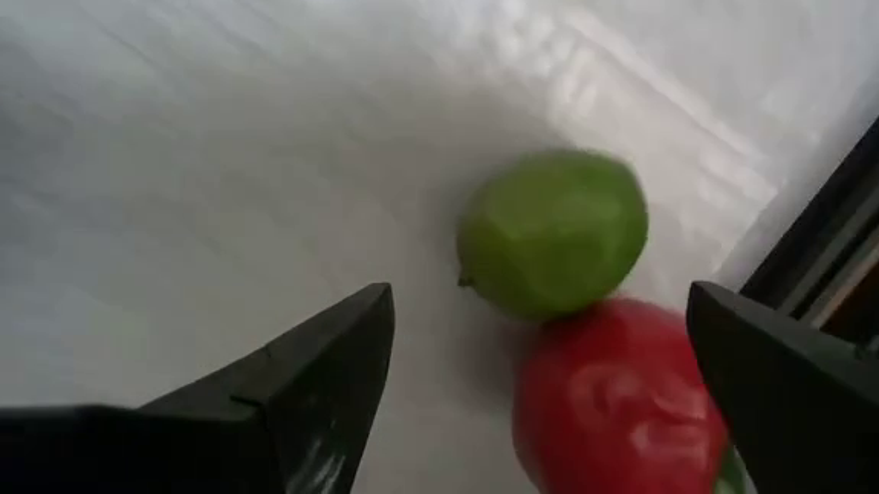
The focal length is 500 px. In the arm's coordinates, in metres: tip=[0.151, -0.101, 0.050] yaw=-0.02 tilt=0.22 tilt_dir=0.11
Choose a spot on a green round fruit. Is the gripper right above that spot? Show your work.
Green round fruit: at (554, 234)
Where the gripper would land: (513, 265)
Gap right in the picture ~ 0.011 m
Gap up in the picture ~ 0.008 m
Picture right, in the arm's axes = (cos(yaw), sin(yaw)) = (cos(-0.02), sin(-0.02)) = (1.000, -0.020)
Picture up, in the arm's axes = (-sin(yaw), cos(yaw)) = (0.020, 1.000)
Move = gap right * picture right + gap up * picture up = 0.011 * (1.000, -0.020) + 0.008 * (0.020, 1.000) = (0.011, 0.008) m
Goal = tip + move = (0.151, -0.101) + (0.011, 0.008) = (0.162, -0.093) m
Distance to move = sqrt(0.011**2 + 0.008**2) = 0.014 m
Lined up (within 0.02 m)? 0.014 < 0.02, so yes
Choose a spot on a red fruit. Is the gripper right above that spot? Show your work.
Red fruit: at (621, 401)
Where the gripper would land: (513, 265)
Gap right in the picture ~ 0.024 m
Gap up in the picture ~ -0.031 m
Picture right, in the arm's axes = (cos(yaw), sin(yaw)) = (cos(-0.02), sin(-0.02)) = (1.000, -0.020)
Picture up, in the arm's axes = (-sin(yaw), cos(yaw)) = (0.020, 1.000)
Move = gap right * picture right + gap up * picture up = 0.024 * (1.000, -0.020) + (-0.031) * (0.020, 1.000) = (0.023, -0.031) m
Goal = tip + move = (0.151, -0.101) + (0.023, -0.031) = (0.174, -0.132) m
Distance to move = sqrt(0.023**2 + (-0.031)**2) = 0.039 m
Lined up (within 0.02 m)? 0.039 >= 0.02, so no
